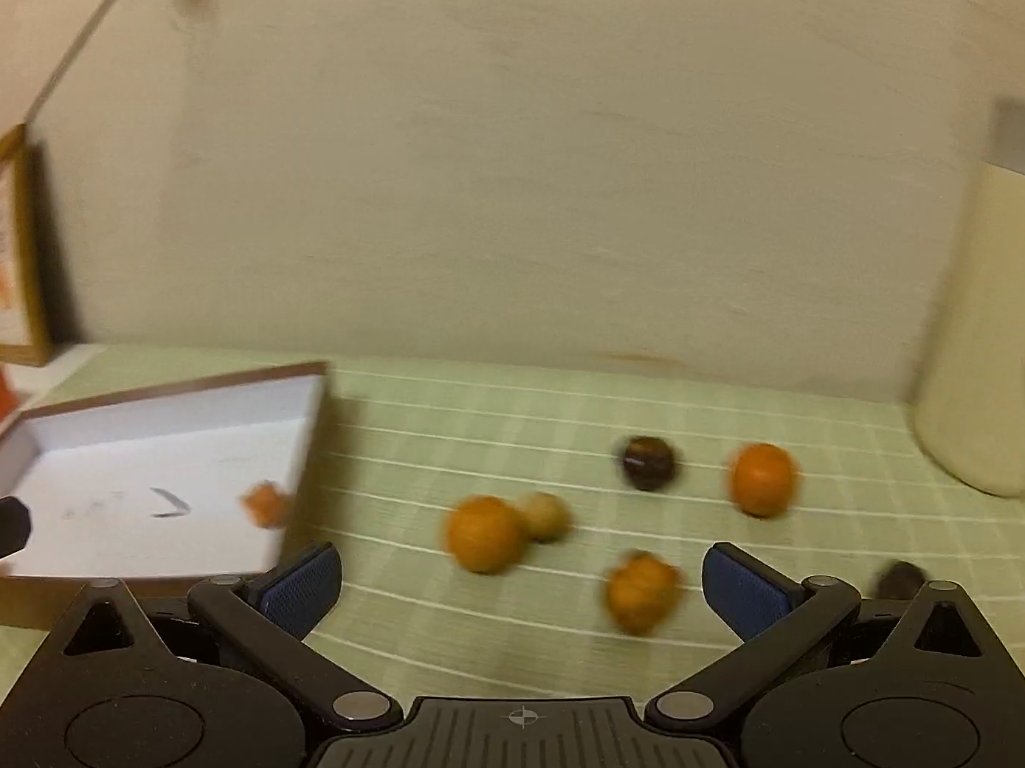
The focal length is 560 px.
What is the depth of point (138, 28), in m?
0.378
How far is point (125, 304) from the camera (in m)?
0.578
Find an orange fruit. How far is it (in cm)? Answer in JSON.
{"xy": [764, 475], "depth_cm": 28.5}
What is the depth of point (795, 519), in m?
0.296
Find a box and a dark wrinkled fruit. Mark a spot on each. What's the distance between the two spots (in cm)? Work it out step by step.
Box: pixel (132, 485), depth ≈ 33.9 cm
Dark wrinkled fruit: pixel (649, 462), depth ≈ 32.0 cm
Difference in the image plane ≈ 36.8 cm
Depth difference = 33.9 − 32.0 = 1.9 cm
Total distance = √(difference in the image plane² + depth difference²) = √(36.8² + 1.9²) = 36.8 cm
